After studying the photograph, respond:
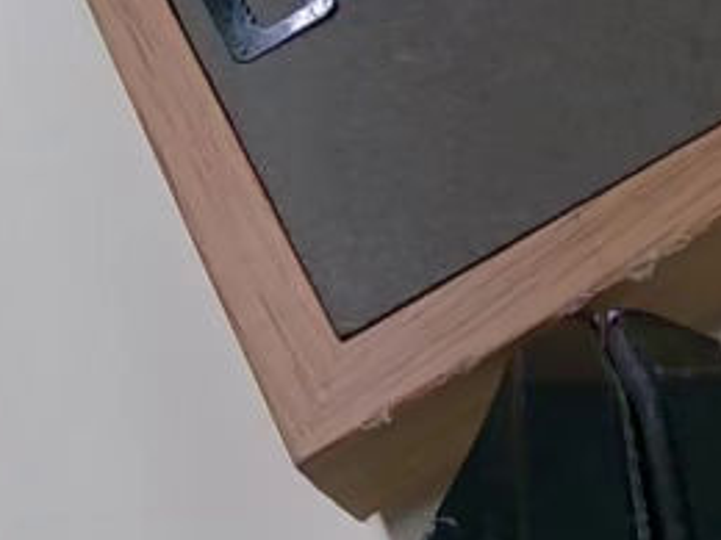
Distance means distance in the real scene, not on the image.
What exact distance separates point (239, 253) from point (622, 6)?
2.01 inches

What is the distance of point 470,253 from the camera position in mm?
111

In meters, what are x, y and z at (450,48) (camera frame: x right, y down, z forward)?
(0.011, -0.026, 0.126)

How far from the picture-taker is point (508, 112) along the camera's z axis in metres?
0.119

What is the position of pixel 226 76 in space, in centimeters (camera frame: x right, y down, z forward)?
(-1.6, -2.3, 13.3)

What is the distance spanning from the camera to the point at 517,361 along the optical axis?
0.267 ft

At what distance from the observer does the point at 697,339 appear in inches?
3.26

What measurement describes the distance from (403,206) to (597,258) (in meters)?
0.022

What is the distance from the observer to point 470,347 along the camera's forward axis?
10.4 cm

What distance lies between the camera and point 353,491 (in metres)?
0.113

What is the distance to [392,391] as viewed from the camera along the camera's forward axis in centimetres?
10.4

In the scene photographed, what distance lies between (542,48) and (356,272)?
0.112ft

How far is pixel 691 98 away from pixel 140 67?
0.220ft

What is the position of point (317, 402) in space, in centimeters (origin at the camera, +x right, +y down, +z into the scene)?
(-0.4, 1.3, 10.6)

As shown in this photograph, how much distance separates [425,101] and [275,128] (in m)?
0.017

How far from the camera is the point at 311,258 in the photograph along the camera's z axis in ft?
0.378

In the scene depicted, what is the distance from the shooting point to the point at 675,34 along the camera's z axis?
118 millimetres
